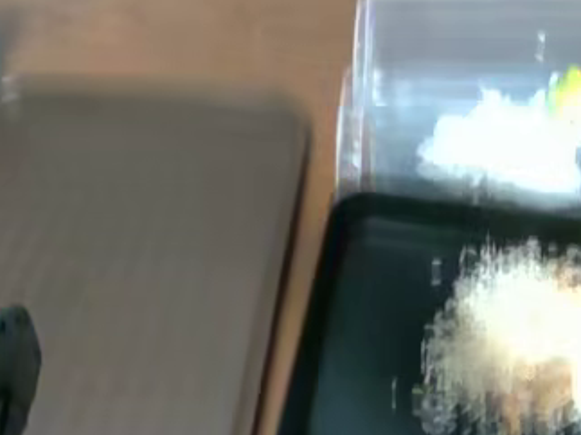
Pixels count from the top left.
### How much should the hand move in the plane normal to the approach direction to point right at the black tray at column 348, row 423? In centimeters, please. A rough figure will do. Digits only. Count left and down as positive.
-2, 20

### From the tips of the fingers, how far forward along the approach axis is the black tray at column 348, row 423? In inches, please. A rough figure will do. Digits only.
6

